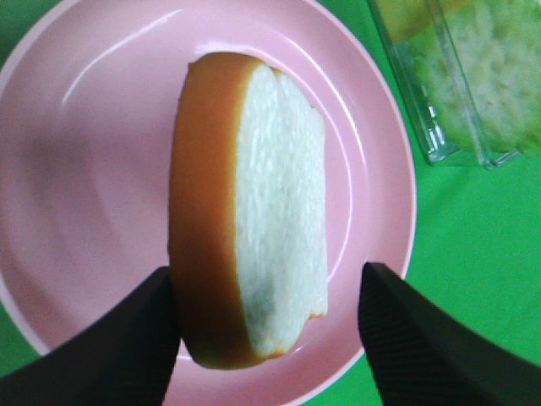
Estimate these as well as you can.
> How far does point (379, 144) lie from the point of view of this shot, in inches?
It's about 9.7 inches away.
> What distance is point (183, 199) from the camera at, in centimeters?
Close to 9.5 centimeters.
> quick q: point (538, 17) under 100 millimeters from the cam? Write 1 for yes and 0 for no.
0
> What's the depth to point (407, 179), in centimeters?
The camera is 24.3 centimeters from point (407, 179).
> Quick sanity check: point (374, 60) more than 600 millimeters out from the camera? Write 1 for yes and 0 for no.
0
